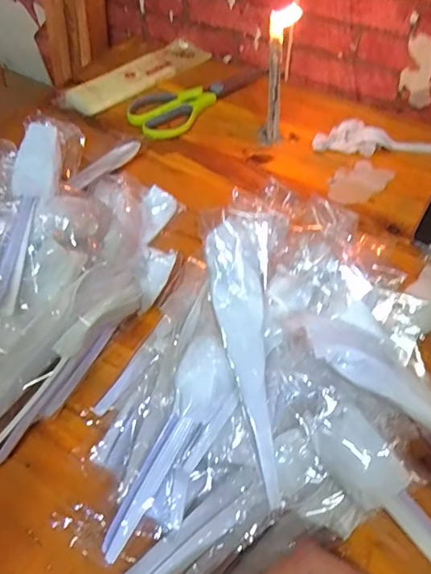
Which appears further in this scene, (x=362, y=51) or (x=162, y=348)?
(x=362, y=51)

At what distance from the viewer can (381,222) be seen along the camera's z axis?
45.7cm

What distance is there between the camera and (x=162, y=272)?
0.40 meters

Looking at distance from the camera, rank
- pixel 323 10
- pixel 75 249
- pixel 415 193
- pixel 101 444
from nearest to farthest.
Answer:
pixel 101 444 → pixel 75 249 → pixel 415 193 → pixel 323 10

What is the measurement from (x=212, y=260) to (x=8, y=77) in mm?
803

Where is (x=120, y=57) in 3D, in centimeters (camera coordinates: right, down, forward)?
(-13.3, -32.1, 64.3)

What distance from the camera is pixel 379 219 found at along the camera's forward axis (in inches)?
18.11

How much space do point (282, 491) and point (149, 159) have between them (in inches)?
14.24

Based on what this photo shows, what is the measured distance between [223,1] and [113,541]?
601mm

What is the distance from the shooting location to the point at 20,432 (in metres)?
0.32

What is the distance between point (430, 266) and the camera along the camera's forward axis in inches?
15.97

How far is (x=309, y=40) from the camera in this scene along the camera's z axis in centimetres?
55.4

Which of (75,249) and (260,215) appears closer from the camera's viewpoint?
(260,215)

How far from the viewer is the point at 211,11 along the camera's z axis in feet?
1.95

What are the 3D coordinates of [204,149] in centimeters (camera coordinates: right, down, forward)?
(-1.2, -15.4, 51.8)

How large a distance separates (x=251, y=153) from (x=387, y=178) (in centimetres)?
14.8

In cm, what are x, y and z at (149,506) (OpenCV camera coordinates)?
(-4.0, 13.3, 28.0)

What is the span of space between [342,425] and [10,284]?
24.7 cm

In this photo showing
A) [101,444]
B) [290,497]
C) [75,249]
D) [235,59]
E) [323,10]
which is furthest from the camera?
[235,59]

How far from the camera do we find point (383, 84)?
55.1 centimetres

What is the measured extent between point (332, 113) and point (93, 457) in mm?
490

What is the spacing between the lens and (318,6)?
1.704 feet
